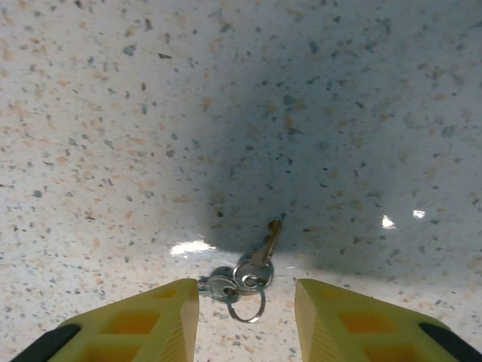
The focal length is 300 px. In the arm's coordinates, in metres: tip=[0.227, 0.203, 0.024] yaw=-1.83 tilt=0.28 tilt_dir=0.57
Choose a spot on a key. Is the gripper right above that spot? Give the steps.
Key: pixel (220, 288)
Spot straight below the gripper: (254, 269)
Error right in the picture: about -0.014 m
Error up in the picture: about -0.010 m
Picture right, in the arm's axes = (cos(yaw), sin(yaw)) = (cos(-1.83), sin(-1.83)) = (-0.256, -0.967)
Picture up, in the arm's axes = (-sin(yaw), cos(yaw)) = (0.967, -0.256)
Move = error right * picture right + error up * picture up = -0.014 * (-0.256, -0.967) + (-0.010) * (0.967, -0.256) = (-0.006, 0.016) m
Goal = tip + move = (0.227, 0.203) + (-0.006, 0.016) = (0.221, 0.219) m
Distance to move = sqrt((-0.006)^2 + 0.016^2) = 0.017 m
Lined up (within 0.02 m)? 0.017 < 0.02, so yes
